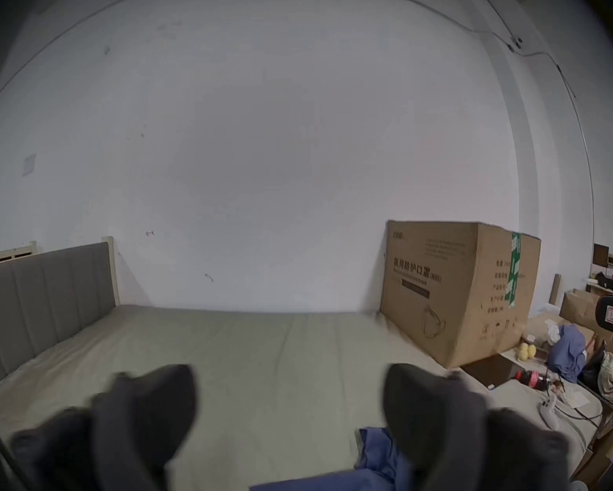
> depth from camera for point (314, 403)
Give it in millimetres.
I'd estimate 460 mm.
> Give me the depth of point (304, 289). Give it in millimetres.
It's roughly 1110 mm from the lens.
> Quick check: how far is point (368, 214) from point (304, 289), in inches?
20.1 in
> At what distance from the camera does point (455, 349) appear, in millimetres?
Around 588 mm.
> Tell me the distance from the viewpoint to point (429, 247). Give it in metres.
I'd estimate 0.803 m.
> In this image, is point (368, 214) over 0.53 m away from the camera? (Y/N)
Y.
